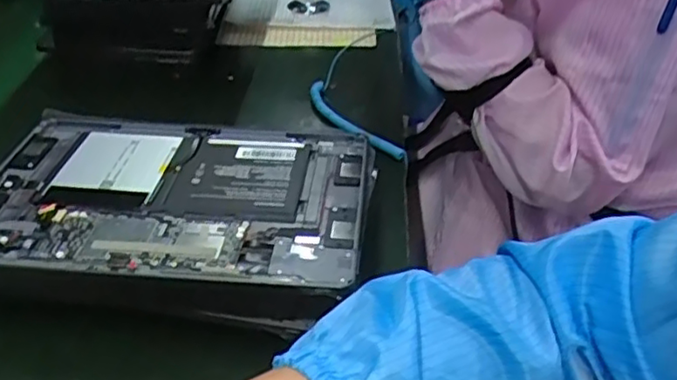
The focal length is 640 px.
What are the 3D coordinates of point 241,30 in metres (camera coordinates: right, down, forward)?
(-0.120, -0.196, 0.791)

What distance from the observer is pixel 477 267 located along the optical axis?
0.370 metres

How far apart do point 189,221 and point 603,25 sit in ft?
1.084

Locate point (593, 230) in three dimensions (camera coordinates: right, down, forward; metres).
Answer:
(0.136, 0.022, 0.343)

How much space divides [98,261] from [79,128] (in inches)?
6.69

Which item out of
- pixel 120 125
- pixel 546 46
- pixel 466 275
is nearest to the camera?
pixel 466 275

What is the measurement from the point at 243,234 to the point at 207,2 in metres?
0.349

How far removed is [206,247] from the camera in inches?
15.26

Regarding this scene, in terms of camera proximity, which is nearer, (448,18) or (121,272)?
(121,272)

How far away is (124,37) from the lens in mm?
684

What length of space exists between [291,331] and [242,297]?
0.035 m

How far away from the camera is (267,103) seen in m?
0.681

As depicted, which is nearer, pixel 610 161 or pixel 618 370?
pixel 618 370

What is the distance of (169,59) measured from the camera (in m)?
0.701

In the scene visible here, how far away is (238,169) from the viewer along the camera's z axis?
0.458 m

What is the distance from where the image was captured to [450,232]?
73.3cm

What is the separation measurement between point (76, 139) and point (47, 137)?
0.022m

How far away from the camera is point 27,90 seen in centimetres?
67.4

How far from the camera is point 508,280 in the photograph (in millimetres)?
358

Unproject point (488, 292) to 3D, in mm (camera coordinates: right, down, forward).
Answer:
(80, 55, 345)

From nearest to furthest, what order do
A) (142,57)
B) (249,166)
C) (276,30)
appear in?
1. (249,166)
2. (142,57)
3. (276,30)

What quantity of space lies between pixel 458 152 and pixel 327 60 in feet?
0.586

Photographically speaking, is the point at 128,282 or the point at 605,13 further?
the point at 605,13
